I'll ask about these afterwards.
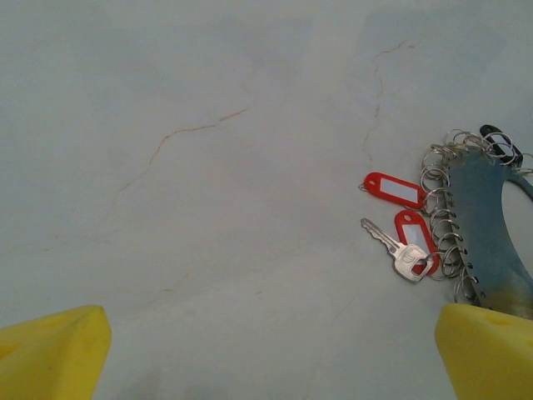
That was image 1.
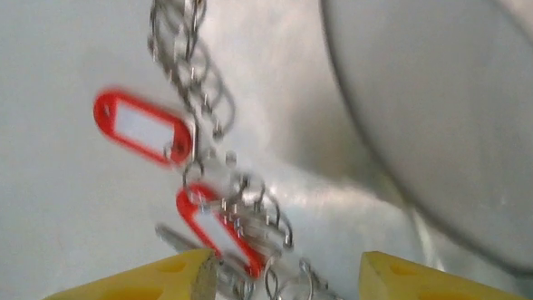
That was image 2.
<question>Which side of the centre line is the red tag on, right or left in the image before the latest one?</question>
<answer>Right.</answer>
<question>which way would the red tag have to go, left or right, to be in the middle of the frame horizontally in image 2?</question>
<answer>Right.</answer>
